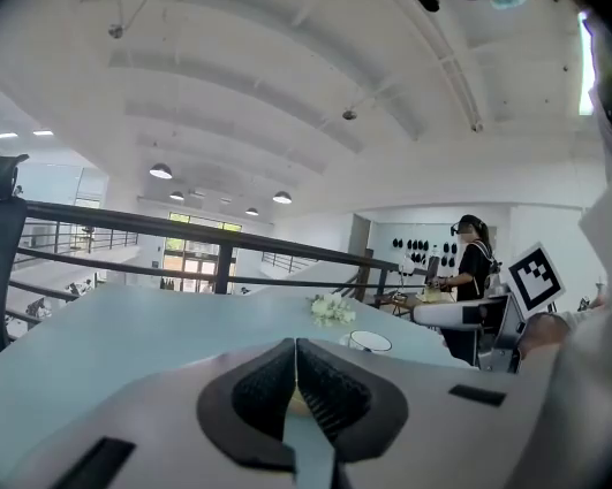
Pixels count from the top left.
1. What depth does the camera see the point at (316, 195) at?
~523.5 centimeters
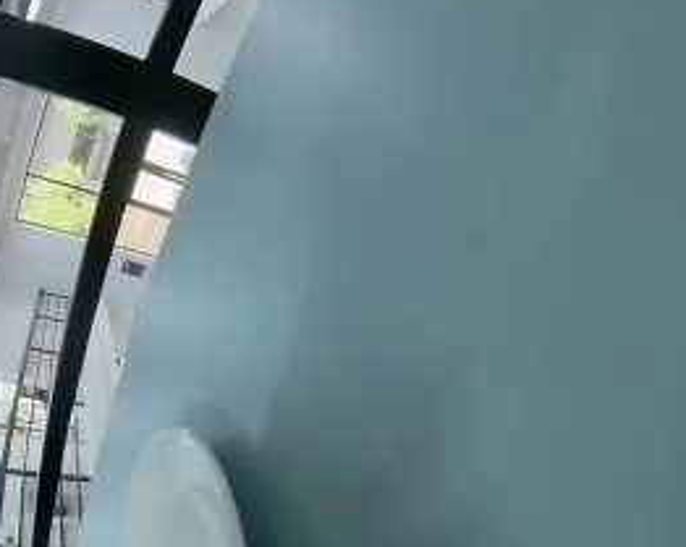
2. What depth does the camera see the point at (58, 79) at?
~30.0 centimeters
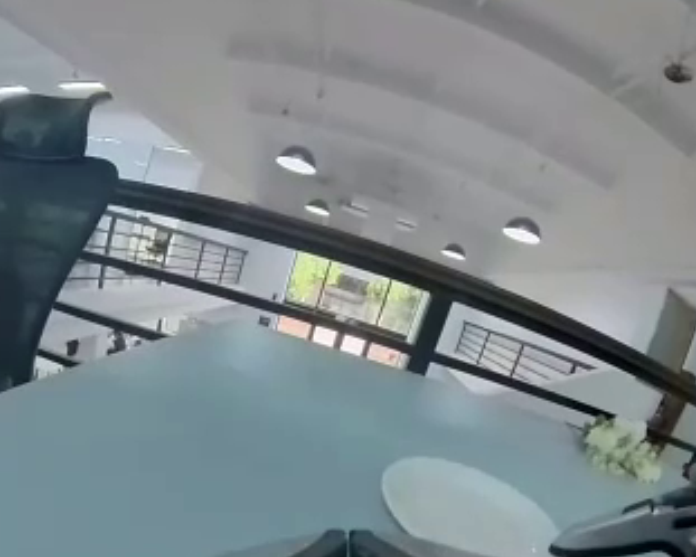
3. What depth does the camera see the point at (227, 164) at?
~593.1 centimeters
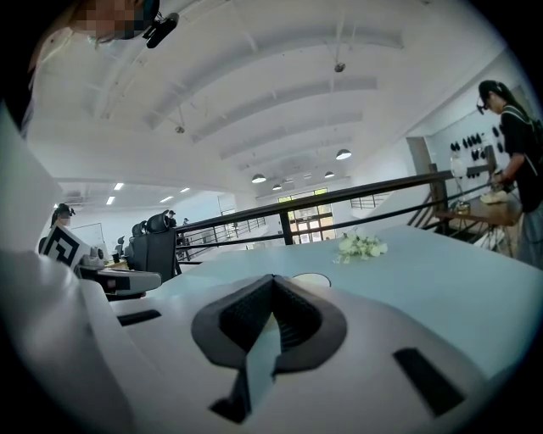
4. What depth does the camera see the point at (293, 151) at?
~484.6 centimeters
